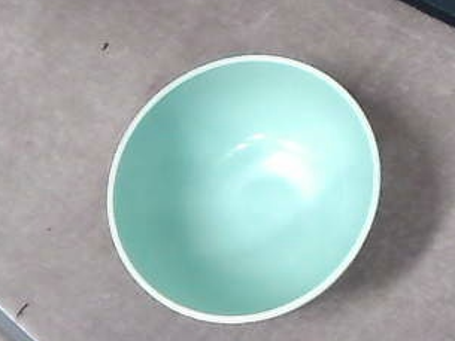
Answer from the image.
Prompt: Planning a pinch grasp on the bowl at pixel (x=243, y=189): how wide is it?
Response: Somewhere near 12.4 cm.

